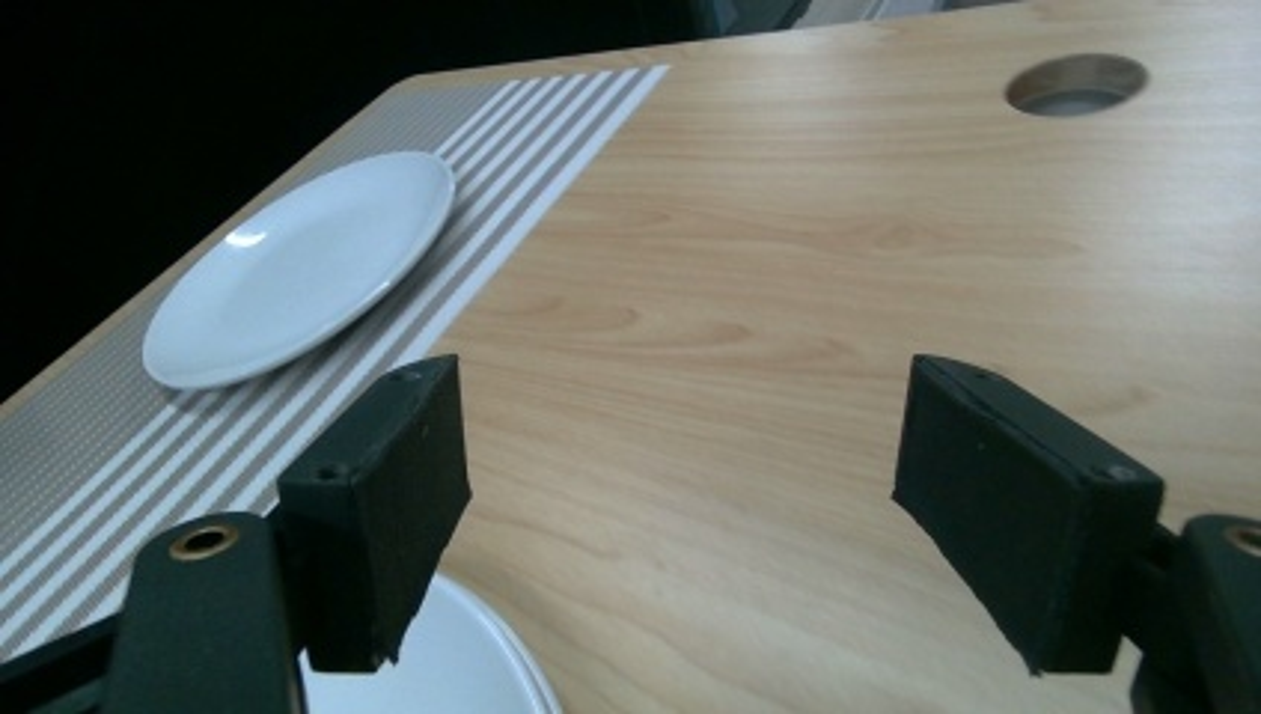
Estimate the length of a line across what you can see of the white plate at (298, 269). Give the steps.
True span ~ 19.9 cm
Opposite edges: (152, 376), (448, 165)
Span in pixels = sqrt((448 - 152)**2 + (376 - 165)**2) = 364 px
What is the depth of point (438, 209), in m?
0.36
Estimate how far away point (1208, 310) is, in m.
0.18
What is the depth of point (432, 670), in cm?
16.3
